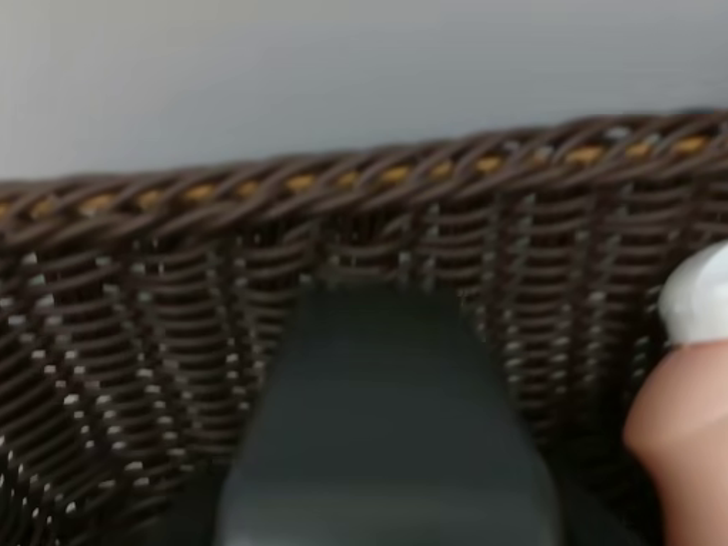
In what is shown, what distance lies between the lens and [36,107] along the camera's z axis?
0.203 metres

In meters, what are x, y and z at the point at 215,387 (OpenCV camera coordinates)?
(-0.037, 0.028, 0.214)

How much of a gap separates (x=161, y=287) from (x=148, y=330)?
0.66 inches

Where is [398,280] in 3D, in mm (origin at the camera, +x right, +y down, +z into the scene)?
(8, 2, 190)

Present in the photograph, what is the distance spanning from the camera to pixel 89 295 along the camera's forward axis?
0.186 m

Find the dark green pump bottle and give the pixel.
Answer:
(385, 502)

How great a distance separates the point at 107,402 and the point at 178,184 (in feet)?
0.223

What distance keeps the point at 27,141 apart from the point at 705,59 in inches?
6.75

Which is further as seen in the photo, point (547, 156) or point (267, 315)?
point (267, 315)

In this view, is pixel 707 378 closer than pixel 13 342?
Yes

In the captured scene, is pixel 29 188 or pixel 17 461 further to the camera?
pixel 17 461

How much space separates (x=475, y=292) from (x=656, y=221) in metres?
0.041

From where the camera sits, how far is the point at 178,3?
186 millimetres

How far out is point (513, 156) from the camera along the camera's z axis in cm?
17.4

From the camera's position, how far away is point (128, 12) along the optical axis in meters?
0.186

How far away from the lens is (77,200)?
0.557 feet

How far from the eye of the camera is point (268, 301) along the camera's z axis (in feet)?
0.634

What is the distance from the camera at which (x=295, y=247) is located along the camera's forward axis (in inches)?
7.10
